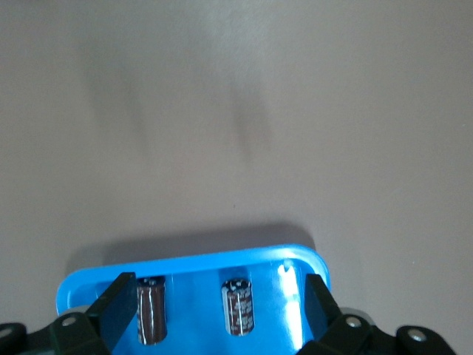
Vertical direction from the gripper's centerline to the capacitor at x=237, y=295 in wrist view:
Down.
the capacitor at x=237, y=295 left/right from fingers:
1cm to the right.
